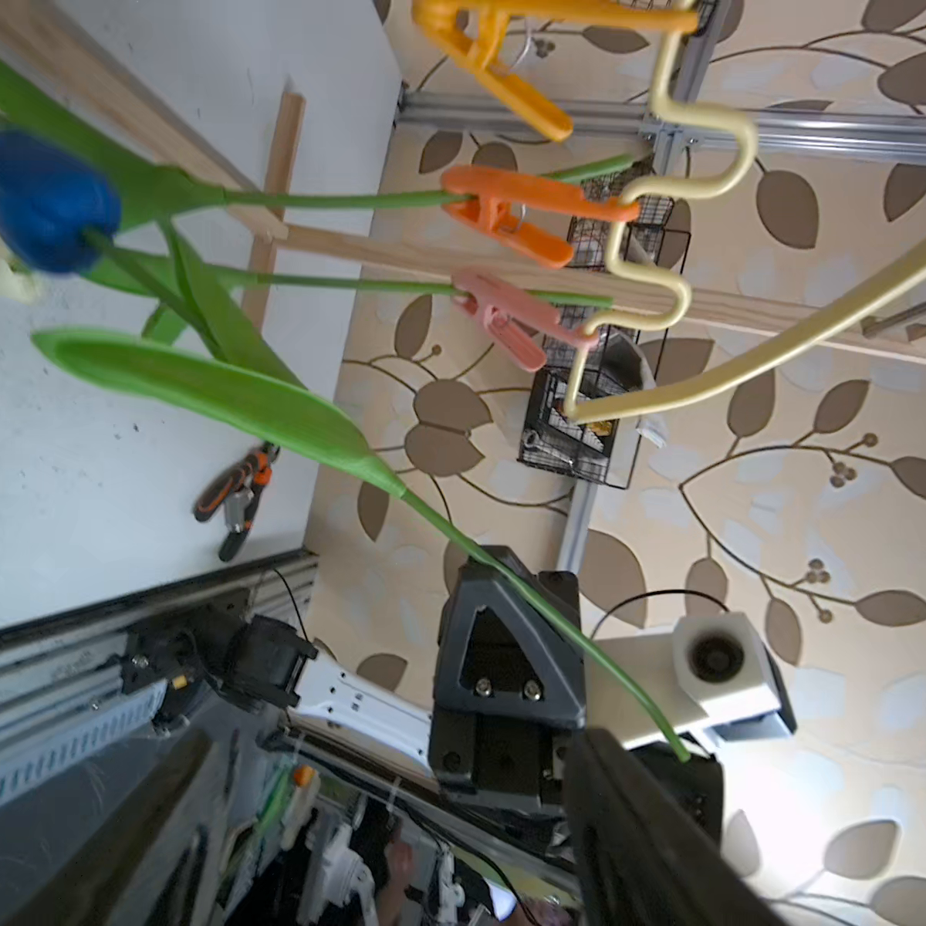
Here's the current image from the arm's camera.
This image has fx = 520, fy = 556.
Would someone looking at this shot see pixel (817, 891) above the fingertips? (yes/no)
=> No
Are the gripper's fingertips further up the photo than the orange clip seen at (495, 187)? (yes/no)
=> No
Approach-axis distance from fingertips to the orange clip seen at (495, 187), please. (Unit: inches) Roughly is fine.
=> ~6 inches
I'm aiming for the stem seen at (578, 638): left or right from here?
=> Right
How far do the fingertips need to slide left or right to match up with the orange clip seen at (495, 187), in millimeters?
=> 36 millimeters right
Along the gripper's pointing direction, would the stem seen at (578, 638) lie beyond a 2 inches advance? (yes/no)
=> Yes
